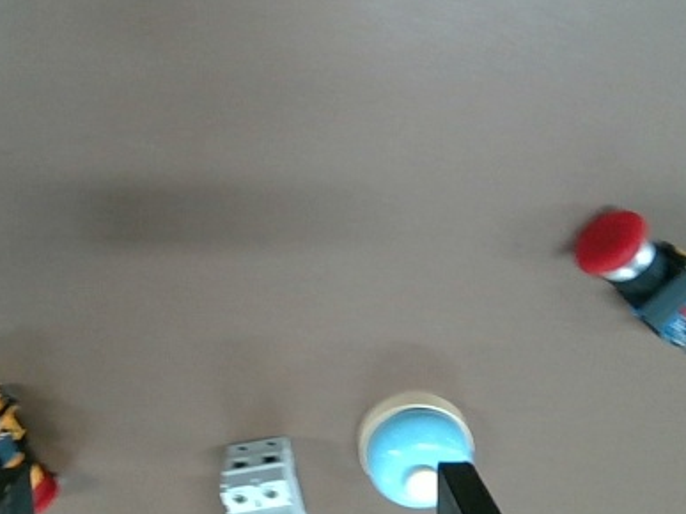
Current distance from fingertips to the red push button seen at (x=651, y=272) in cm?
26.2

